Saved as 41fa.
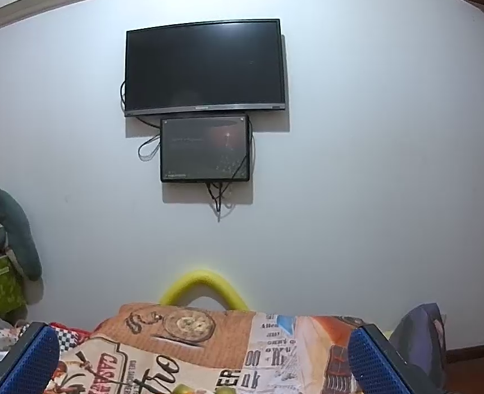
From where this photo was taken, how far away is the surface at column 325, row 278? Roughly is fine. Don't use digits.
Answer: One hundred fifty-six centimetres.
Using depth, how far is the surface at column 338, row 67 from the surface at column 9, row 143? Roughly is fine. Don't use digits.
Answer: One hundred seventy-four centimetres.
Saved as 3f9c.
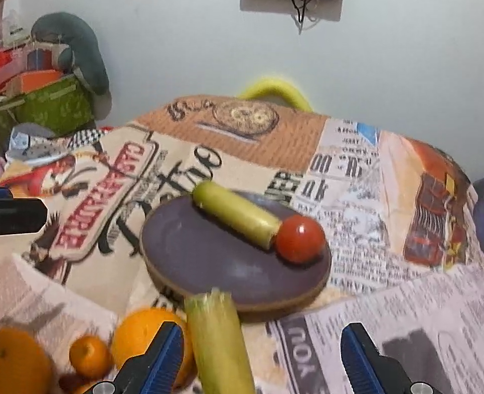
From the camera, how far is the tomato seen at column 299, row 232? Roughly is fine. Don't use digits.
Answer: Twenty-nine centimetres.
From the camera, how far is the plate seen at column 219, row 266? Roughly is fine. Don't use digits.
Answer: Twenty-nine centimetres.
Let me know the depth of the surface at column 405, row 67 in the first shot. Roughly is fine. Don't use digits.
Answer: One hundred forty-nine centimetres.
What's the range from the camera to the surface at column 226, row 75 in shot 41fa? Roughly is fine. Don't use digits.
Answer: One hundred forty-seven centimetres.
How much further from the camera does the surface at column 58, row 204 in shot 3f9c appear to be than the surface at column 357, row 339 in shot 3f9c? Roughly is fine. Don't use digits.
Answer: Twenty-seven centimetres.
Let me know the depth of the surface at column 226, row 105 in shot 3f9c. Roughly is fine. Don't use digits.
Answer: Sixty-two centimetres.
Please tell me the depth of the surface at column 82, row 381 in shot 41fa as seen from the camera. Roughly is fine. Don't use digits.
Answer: Fifty-three centimetres.
